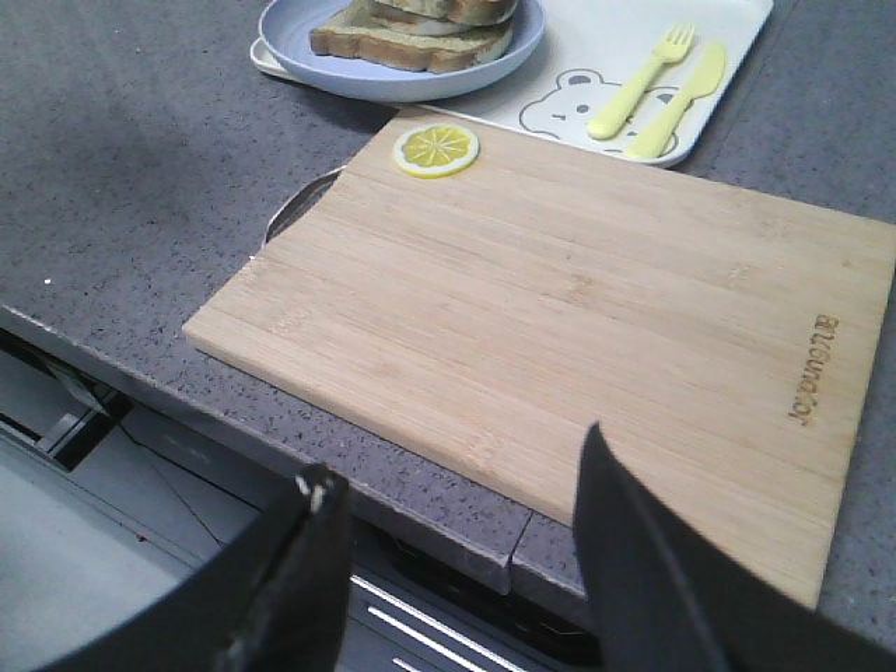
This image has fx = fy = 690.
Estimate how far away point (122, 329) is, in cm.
40.9
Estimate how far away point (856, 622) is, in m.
0.273
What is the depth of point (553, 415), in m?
0.328
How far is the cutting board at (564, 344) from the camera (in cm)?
35.8
